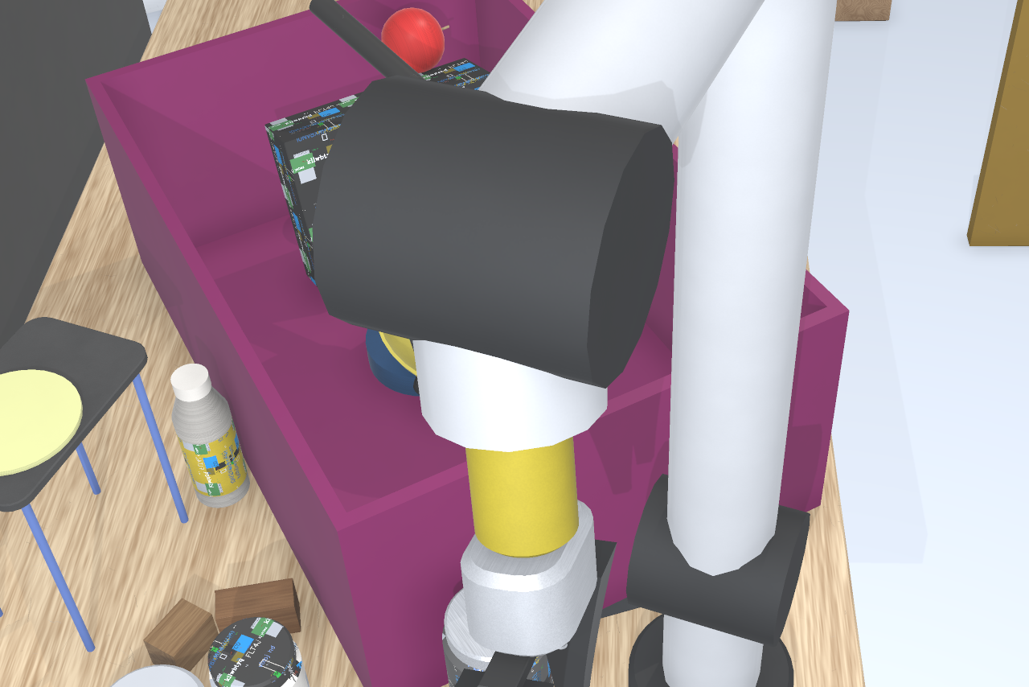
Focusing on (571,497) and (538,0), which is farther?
(538,0)

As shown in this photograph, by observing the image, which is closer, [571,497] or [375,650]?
[571,497]

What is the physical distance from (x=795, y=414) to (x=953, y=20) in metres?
2.41

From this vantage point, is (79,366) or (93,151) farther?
(93,151)

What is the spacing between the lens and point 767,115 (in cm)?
65.7

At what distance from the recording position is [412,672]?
3.434ft

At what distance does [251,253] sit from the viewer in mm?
1449

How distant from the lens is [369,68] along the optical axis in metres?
1.43

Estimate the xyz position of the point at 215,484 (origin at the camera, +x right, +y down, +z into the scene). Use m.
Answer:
(-0.250, 0.118, 1.194)

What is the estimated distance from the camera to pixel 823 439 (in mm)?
1120

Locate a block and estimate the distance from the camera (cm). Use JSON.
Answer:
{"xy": [182, 636], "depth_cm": 108.4}

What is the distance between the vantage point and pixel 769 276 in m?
0.73

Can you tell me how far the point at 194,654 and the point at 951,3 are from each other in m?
2.71

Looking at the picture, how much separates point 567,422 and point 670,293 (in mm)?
778

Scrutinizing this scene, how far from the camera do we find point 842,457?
91.37 inches

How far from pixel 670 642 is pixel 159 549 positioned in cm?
45.0

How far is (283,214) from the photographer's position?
1487 mm

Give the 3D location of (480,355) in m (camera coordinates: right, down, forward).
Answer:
(-0.012, 0.004, 0.486)
